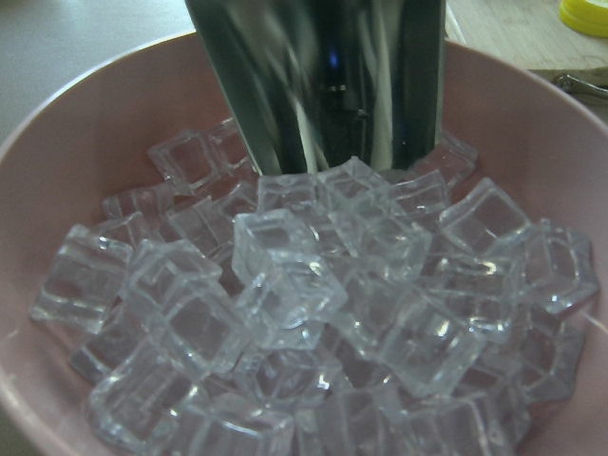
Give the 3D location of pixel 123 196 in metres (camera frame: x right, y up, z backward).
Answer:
(-0.088, 0.017, -0.214)

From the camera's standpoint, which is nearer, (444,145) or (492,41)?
(444,145)

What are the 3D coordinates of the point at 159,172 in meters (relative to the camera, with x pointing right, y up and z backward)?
(-0.076, 0.030, -0.230)

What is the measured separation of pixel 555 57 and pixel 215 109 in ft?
0.87

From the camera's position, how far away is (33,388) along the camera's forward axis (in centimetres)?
12.8

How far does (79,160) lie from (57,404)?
115 mm

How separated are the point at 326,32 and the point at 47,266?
0.489 feet

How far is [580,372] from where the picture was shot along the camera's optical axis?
0.15 m

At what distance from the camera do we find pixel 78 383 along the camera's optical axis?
142mm

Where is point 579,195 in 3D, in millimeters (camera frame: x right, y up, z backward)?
(114, 15, -182)

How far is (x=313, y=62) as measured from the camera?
18.7 cm

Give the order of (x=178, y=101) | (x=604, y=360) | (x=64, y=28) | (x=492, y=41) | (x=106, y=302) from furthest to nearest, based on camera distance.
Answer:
(x=64, y=28), (x=492, y=41), (x=178, y=101), (x=106, y=302), (x=604, y=360)

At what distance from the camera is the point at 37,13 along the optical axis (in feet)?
1.33

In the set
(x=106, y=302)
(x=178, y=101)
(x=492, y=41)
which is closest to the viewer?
(x=106, y=302)

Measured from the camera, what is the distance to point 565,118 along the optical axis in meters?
0.18

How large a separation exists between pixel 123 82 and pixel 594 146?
20.3 centimetres

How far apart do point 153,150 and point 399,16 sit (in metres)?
0.13

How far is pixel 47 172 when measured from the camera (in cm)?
18.9

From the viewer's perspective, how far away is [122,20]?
0.40m

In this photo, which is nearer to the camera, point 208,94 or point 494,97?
point 494,97

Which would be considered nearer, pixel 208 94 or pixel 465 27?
pixel 208 94

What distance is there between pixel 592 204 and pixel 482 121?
0.06 metres

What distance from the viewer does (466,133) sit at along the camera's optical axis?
209 mm
